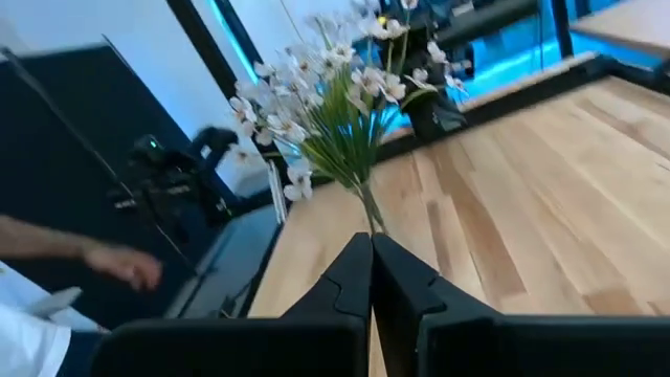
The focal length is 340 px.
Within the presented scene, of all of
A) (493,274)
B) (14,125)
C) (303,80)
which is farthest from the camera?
(14,125)

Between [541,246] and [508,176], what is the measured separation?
169mm

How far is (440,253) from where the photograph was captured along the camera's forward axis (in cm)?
47.3

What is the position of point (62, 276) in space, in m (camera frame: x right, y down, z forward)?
(-1.382, 0.431, 1.663)

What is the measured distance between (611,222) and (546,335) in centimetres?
46.2

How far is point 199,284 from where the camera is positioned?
8.131ft

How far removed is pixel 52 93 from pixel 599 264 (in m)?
2.501

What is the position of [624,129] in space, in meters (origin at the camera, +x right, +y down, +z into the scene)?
(0.434, -0.093, 0.517)

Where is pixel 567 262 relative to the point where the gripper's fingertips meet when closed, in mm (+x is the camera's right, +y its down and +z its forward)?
(241, 62, 266)

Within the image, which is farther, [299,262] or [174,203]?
[174,203]

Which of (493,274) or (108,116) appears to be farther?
(108,116)

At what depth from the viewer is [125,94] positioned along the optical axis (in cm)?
237.5

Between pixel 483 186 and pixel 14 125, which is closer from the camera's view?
pixel 483 186

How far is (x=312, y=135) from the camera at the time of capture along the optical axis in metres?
0.370

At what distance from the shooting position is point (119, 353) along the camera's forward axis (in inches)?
1.39

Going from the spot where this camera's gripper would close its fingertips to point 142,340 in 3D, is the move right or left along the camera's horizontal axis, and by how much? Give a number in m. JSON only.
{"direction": "left", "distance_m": 0.031}

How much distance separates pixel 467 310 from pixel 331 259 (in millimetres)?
525

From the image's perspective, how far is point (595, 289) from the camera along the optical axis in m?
0.337

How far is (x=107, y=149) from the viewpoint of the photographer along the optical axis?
209.5 cm

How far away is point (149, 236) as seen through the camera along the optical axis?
221.9 centimetres

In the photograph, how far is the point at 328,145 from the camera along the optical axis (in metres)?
0.382

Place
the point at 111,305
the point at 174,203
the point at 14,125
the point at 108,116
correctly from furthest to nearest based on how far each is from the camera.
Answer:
the point at 108,116, the point at 111,305, the point at 14,125, the point at 174,203

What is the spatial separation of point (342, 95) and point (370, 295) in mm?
307

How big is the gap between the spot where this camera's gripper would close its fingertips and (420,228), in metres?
0.446

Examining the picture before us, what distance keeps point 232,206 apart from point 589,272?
2.678 ft

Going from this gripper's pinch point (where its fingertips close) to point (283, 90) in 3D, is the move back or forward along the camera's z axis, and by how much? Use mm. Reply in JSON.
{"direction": "forward", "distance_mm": 230}

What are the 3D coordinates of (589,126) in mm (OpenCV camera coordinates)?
(413, -106, 561)
